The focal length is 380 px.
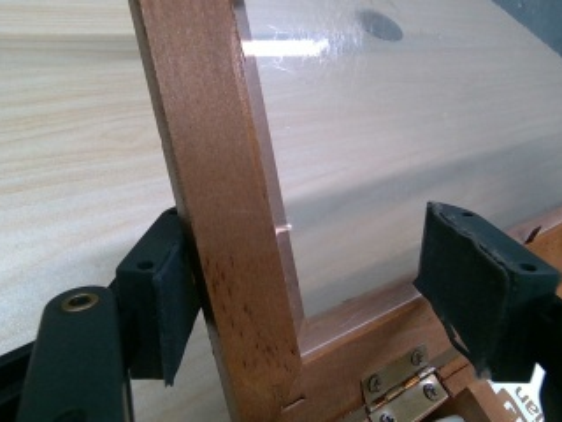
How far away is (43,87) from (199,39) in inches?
6.05

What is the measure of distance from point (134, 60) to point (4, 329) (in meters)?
0.157

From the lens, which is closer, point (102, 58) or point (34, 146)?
point (34, 146)

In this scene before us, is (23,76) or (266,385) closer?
(266,385)

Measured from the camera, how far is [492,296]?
7.1 centimetres

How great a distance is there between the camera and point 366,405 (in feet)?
0.271

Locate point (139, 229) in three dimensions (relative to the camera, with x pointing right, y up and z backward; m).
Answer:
(-0.058, -0.008, -0.158)

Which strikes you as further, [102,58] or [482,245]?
[102,58]

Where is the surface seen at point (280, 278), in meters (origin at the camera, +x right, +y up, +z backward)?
(0.000, -0.014, -0.079)

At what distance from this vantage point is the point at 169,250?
2.87 inches

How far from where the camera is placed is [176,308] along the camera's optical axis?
0.073 m

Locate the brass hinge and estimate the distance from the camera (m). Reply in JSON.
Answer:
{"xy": [397, 396], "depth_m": 0.091}

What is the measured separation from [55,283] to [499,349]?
0.455 ft

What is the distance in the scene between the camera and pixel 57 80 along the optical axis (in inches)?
7.56

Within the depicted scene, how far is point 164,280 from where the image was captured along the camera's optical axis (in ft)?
0.222

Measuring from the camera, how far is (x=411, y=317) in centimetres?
9.5

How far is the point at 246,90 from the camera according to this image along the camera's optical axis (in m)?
0.078

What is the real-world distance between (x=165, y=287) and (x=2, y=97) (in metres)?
0.167
